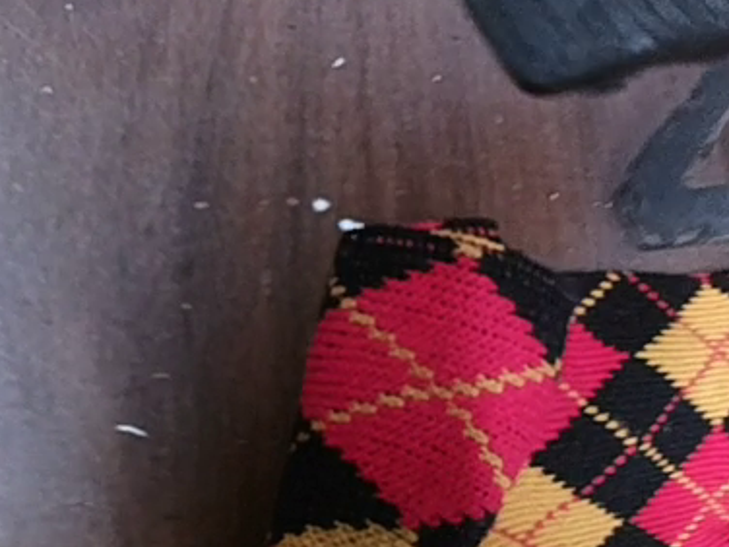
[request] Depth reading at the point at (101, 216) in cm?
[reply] 9.7 centimetres.
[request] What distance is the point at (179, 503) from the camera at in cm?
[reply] 9.6 centimetres.
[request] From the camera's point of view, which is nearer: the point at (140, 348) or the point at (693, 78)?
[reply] The point at (140, 348).
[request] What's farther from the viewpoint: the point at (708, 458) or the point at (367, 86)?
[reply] The point at (708, 458).
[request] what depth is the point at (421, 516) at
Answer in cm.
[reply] 8.1 centimetres.
